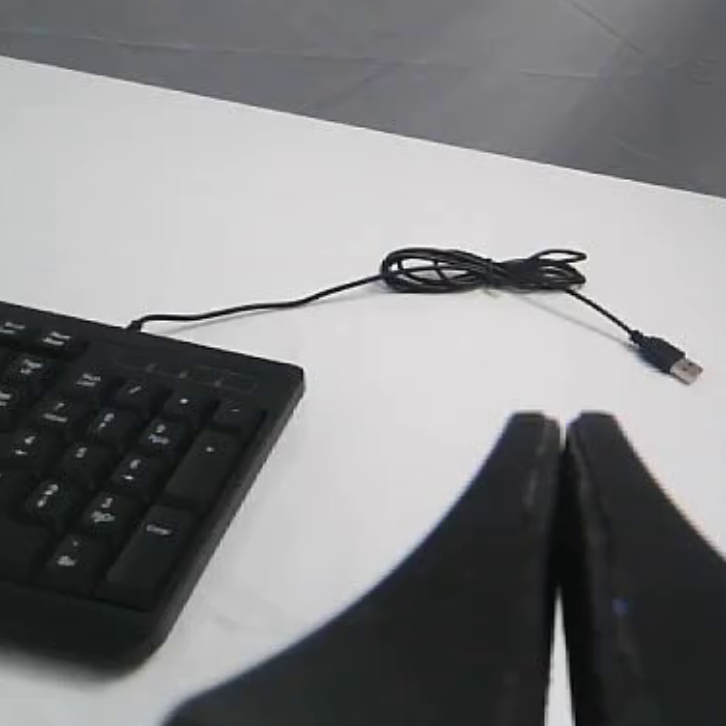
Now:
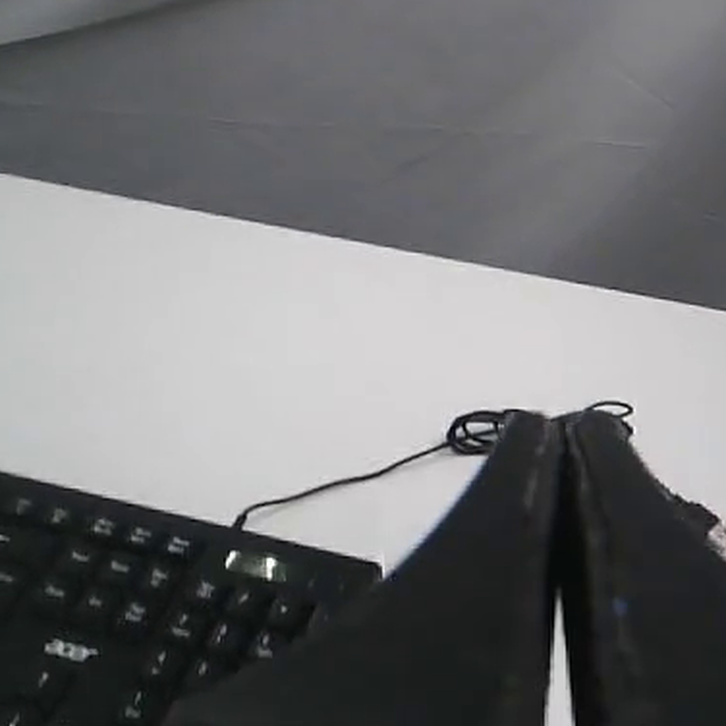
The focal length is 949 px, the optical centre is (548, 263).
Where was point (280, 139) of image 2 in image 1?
[196, 66]
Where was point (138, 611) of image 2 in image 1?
[2, 396]
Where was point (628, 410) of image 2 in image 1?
[579, 257]
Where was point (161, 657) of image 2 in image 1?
[28, 440]
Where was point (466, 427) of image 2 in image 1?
[401, 264]
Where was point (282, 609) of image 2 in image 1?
[182, 401]
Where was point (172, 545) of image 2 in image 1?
[50, 338]
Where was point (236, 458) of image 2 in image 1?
[132, 281]
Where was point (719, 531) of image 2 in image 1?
[682, 365]
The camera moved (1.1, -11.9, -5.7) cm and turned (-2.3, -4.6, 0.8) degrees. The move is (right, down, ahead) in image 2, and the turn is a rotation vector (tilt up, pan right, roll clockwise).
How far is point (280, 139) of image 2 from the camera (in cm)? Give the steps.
Match in image 1: (196, 66)
Lens distortion: small
With the camera's turn undone = (196, 66) rotated by (2.3, 4.6, -0.8) degrees = (275, 36)
Parallax in y = 36 − 139 = -103 px
Pixels from centre = 36 − 263 = -227 px
Depth = (focal length × move down − pixels from centre × move ahead) ÷ parallax = (949 × (-11.9) − (-227) × (-5.7)) ÷ (-103) = (-11293.1 − 1293.9) ÷ (-103) = -12587 ÷ (-103) = 122.2 cm
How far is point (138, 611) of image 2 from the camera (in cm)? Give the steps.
Match in image 1: (2, 396)
Lens distortion: small
With the camera's turn undone = (2, 396) rotated by (2.3, 4.6, -0.8) degrees = (103, 359)
Parallax in y = 359 − 611 = -252 px
Pixels from centre = 359 − 263 = 96 px
Depth = (focal length × move down − pixels from centre × move ahead) ÷ parallax = (949 × (-11.9) − 96 × (-5.7)) ÷ (-252) = (-11293.1 − (-547.2)) ÷ (-252) = -10745.9 ÷ (-252) = 42.6 cm
